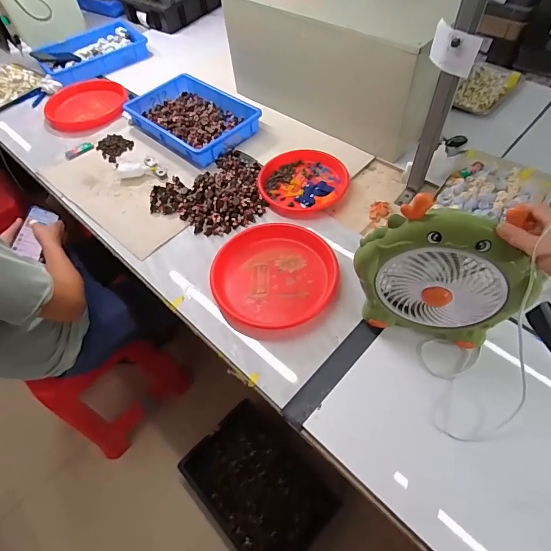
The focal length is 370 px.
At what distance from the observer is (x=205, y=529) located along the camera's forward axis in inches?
53.40

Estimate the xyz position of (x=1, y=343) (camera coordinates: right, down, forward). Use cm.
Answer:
(-55.4, 13.7, 74.0)

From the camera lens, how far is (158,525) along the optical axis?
131.8cm

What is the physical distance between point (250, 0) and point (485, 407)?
3.439 feet

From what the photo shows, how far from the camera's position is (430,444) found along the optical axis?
0.562 m

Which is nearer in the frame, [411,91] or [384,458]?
[384,458]

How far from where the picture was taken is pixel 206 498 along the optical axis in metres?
1.152

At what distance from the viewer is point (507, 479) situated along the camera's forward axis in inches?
18.80

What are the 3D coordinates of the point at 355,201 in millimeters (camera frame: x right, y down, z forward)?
(187, -173, 856)

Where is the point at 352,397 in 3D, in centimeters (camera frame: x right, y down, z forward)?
(12.8, 20.3, 60.9)

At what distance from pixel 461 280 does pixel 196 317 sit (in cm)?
46.6

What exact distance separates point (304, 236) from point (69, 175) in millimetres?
692

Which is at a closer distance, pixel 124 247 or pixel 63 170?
pixel 124 247

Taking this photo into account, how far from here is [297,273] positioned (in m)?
0.739

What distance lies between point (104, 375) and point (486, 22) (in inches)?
92.26

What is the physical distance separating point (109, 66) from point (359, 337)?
1365mm

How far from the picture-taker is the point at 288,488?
1106 mm

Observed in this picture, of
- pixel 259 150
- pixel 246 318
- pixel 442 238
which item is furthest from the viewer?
pixel 259 150

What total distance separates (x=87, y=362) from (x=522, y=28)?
2.354m

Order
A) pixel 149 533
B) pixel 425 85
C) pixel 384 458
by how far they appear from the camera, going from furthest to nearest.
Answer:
pixel 149 533
pixel 425 85
pixel 384 458

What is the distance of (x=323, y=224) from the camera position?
0.826 meters

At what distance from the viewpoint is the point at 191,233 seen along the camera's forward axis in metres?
0.830
